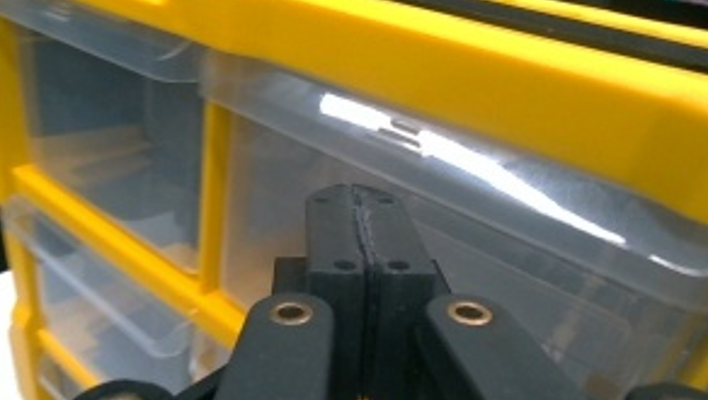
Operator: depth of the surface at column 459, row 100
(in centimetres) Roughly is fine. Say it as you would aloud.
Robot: ten centimetres
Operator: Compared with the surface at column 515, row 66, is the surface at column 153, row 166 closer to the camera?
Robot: no
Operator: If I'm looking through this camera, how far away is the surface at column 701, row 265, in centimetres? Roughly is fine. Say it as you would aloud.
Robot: seven centimetres
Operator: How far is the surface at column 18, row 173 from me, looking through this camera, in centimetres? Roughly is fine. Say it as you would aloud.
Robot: twenty-two centimetres
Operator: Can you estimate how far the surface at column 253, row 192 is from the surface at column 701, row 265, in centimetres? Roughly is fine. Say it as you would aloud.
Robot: ten centimetres
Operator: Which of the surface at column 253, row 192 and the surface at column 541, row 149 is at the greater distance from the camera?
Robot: the surface at column 253, row 192
